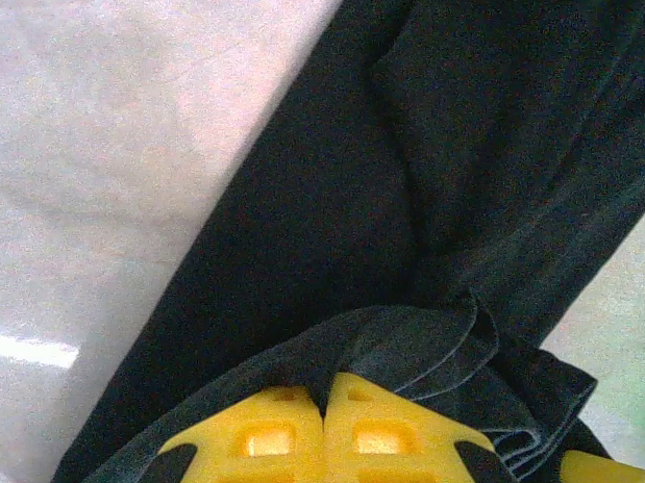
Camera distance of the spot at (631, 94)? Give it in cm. 21.9
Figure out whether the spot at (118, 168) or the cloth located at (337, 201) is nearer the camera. spot at (118, 168)
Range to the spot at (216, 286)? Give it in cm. 15.7
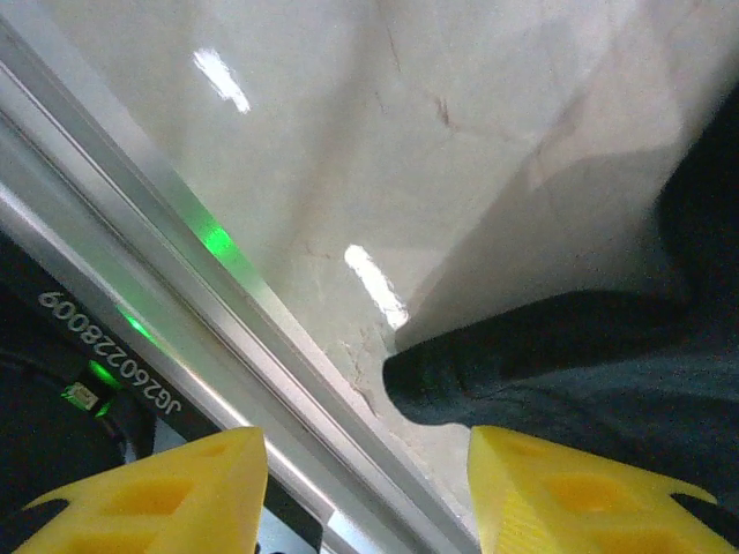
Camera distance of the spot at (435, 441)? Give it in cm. 13.6
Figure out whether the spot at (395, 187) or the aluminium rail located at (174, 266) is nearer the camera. spot at (395, 187)
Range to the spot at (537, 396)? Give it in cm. 11.3
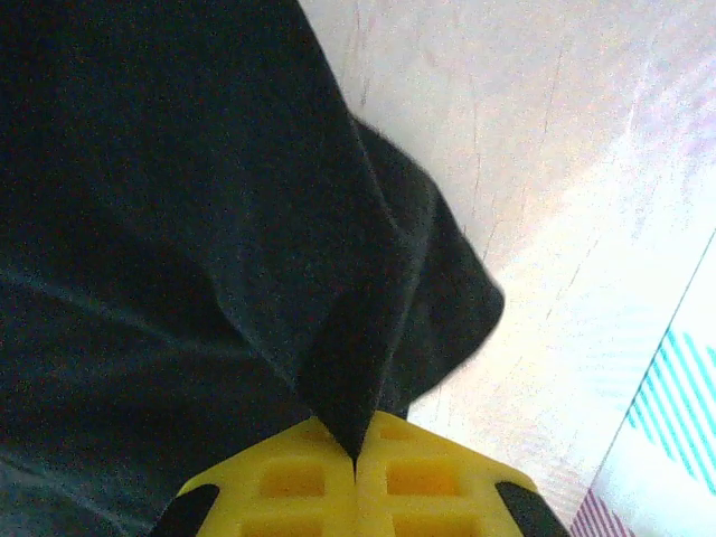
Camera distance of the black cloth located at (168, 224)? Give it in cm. 9.3
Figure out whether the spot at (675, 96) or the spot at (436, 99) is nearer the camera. spot at (436, 99)
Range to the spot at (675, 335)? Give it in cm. 23.9
